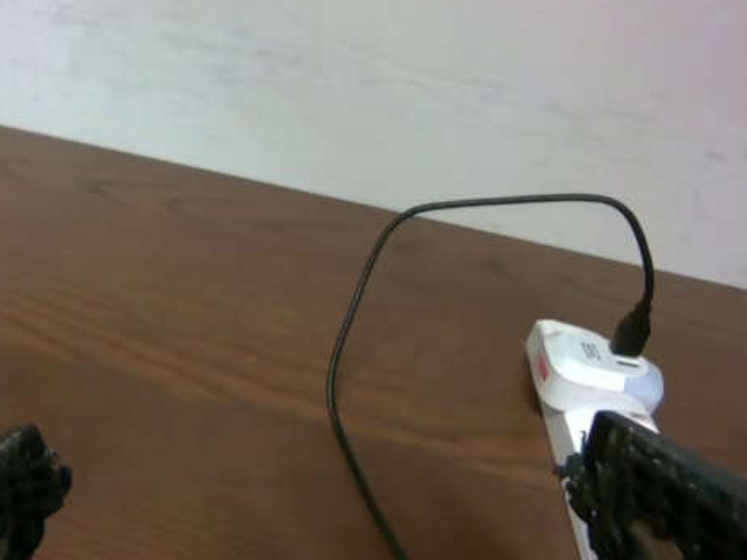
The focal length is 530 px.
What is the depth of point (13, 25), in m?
0.591
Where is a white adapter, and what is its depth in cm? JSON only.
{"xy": [592, 382], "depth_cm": 31.8}
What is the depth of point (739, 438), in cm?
36.7
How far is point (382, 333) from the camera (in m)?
0.399
